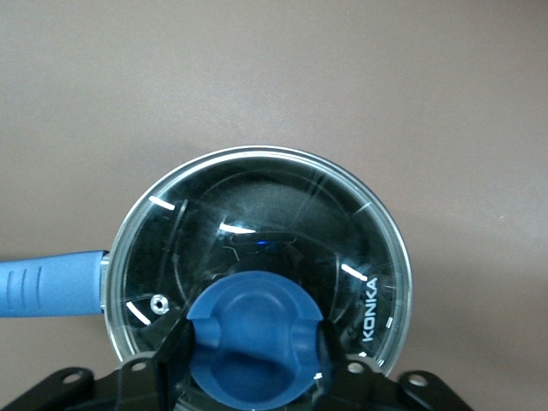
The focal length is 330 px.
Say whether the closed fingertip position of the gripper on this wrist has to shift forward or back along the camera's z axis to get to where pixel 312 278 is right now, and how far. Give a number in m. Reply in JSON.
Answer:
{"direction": "forward", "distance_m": 0.034}

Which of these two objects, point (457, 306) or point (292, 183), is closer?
point (292, 183)

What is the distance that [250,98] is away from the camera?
0.262 metres

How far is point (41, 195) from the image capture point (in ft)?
0.873

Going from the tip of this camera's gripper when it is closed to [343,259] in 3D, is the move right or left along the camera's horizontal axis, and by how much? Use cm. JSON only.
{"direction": "right", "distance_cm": 5.0}

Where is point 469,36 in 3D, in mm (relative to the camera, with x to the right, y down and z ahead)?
(153, -137, 260)

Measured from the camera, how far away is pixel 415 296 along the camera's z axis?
0.277 m

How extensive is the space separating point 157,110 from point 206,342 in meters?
0.192

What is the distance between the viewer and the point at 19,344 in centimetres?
27.6

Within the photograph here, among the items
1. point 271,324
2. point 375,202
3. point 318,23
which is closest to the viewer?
point 271,324

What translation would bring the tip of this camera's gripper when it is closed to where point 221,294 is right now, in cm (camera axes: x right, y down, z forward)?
(-1.4, -2.5, -1.9)

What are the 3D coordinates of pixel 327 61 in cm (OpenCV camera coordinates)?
(4.0, -11.7, 26.1)

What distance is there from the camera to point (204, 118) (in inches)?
10.35

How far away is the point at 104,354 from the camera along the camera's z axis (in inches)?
10.91

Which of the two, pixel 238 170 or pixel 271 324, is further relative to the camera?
pixel 238 170

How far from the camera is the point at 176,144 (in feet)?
0.866

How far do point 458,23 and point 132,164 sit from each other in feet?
0.925

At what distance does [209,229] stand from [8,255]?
7.69 inches

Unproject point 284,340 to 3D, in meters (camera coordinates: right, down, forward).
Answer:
(0.003, 0.057, 0.143)

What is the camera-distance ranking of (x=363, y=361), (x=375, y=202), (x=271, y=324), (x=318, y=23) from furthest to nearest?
(x=318, y=23), (x=375, y=202), (x=271, y=324), (x=363, y=361)

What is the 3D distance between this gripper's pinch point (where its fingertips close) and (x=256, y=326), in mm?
24

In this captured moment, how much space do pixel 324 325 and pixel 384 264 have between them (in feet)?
0.192

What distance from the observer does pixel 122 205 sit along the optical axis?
267 millimetres

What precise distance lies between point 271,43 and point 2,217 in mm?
258

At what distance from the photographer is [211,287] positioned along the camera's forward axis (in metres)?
0.147

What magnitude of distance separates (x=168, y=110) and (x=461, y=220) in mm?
254

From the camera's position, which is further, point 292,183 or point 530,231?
point 530,231
